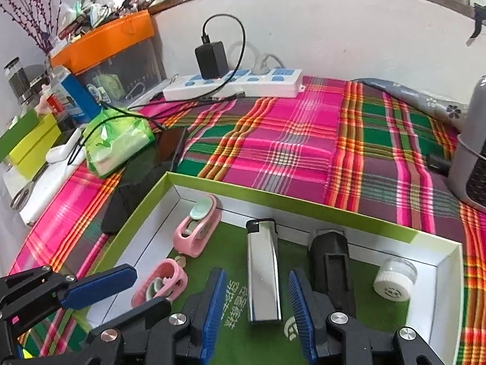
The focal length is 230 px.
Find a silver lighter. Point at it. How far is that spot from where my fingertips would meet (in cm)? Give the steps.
Where the fingertips would meet: at (257, 280), depth: about 12.9 cm
Silver lighter: at (263, 269), depth: about 15.1 cm
Forward = object depth - fingertip depth = 15.1 - 12.9 = 2.2 cm
Right of the fingertips: about 0.4 cm
Down from the fingertips: about -0.1 cm
Distance = sqrt(forward^2 + right^2 + down^2) = sqrt(2.2^2 + 0.4^2 + (-0.1)^2) = 2.2 cm
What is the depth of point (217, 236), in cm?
18.3
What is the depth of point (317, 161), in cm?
21.8
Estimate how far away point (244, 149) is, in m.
0.243
